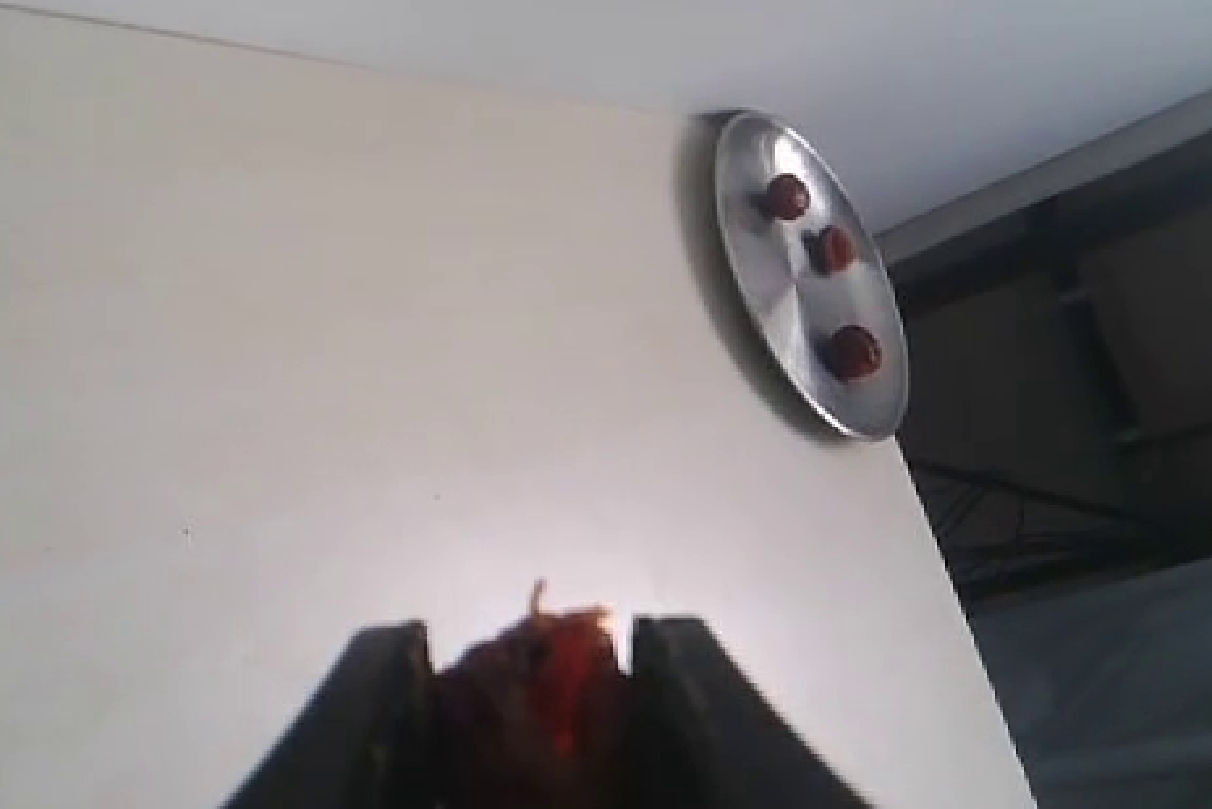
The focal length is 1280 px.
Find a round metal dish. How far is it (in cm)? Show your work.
Location: (794, 302)
Opposite edges: (731, 117), (889, 433)
Size in pixels = sqrt((889 - 731)^2 + (433 - 117)^2) = 353 px
True size: about 20.3 cm
Distance = focal length * true size / size in pixels = 1280 * 20.3 / 353 = 73.6 cm
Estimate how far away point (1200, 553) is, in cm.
210.8
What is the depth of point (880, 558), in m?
0.709
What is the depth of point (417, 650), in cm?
11.0
